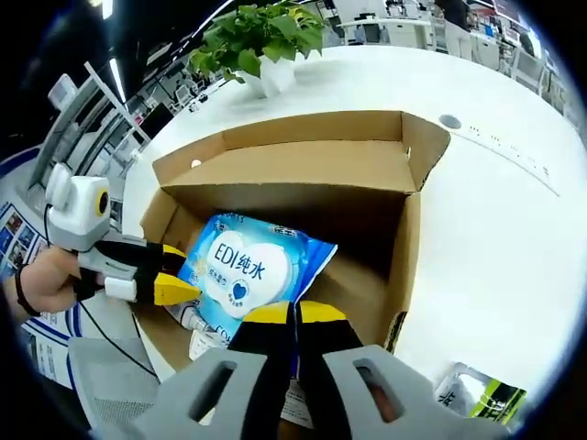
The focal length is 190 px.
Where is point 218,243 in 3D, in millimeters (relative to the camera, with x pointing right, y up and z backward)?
(-79, -28, -191)

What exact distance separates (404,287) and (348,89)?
0.421 meters

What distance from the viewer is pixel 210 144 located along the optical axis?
0.971 feet

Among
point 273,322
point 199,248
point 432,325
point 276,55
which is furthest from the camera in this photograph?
point 276,55

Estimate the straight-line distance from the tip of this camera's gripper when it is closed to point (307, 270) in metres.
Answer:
0.018

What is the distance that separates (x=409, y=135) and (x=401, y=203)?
94 mm

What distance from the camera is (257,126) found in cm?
27.6

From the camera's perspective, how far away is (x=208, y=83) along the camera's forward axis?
159.77 inches

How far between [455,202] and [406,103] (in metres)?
0.217

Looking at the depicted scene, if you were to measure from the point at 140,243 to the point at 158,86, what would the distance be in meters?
6.307

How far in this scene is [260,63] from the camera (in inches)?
12.11

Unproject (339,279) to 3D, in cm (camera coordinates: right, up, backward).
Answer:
(4.1, -5.6, -16.4)

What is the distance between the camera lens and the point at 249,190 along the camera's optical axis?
15.3 cm

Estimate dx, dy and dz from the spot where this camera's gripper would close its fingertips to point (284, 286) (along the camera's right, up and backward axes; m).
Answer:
(-0.018, 0.004, -0.008)

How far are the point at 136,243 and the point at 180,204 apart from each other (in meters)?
0.096

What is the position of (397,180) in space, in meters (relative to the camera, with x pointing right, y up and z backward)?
(0.063, 0.022, -0.104)

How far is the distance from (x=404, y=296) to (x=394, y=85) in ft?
1.394

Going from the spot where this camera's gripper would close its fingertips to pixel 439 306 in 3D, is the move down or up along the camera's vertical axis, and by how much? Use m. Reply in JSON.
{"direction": "down", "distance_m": 0.022}

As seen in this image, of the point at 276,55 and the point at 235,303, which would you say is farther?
the point at 276,55

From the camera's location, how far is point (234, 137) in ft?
1.001

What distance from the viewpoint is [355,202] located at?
11.7 cm

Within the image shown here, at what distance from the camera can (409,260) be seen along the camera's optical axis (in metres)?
0.073

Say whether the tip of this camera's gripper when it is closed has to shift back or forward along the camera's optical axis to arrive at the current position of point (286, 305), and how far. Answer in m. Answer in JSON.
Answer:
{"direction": "back", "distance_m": 0.028}

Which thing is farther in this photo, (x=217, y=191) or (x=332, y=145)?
(x=332, y=145)

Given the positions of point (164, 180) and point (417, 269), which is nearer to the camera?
point (417, 269)

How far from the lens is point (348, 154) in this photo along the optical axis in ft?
0.555

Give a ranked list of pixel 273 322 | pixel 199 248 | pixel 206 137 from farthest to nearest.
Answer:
pixel 206 137 → pixel 199 248 → pixel 273 322
